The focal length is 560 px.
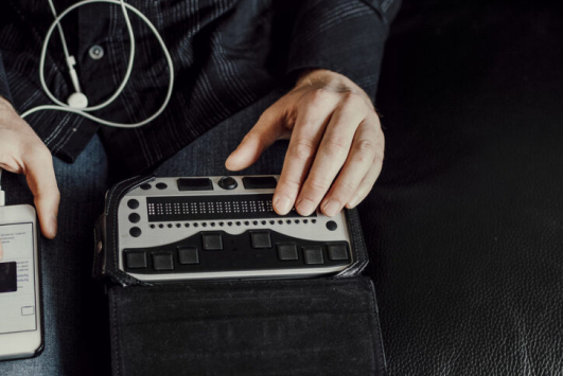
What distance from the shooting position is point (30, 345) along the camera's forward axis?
52 centimetres

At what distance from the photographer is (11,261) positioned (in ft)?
1.78

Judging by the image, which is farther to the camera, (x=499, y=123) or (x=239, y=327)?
(x=499, y=123)

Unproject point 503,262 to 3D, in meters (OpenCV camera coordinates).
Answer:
(0.25, 0.09, 0.70)

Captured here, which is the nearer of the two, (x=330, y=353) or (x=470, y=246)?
(x=330, y=353)

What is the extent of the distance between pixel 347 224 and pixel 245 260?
4.8 inches

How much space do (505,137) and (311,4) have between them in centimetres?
31

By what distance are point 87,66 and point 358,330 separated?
461 mm

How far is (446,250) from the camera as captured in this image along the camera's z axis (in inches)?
27.7

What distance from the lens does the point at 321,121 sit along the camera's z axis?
0.63 m

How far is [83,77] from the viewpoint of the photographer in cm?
70

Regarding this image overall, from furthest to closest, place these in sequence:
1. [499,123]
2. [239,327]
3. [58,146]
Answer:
1. [499,123]
2. [58,146]
3. [239,327]

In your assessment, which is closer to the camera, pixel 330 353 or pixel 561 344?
pixel 330 353

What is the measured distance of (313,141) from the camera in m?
0.62

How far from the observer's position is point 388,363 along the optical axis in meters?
0.63

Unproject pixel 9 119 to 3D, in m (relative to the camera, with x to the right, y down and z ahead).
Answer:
(-0.30, -0.08, 0.59)

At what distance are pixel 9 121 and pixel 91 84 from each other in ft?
0.47

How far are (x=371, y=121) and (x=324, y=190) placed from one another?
0.11 m

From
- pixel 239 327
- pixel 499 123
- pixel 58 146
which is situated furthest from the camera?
pixel 499 123

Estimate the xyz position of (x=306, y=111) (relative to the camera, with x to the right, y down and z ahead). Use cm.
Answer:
(3, -8, 63)

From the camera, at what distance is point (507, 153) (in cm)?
79

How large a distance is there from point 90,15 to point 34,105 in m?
0.13

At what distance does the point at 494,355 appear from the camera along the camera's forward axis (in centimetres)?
65
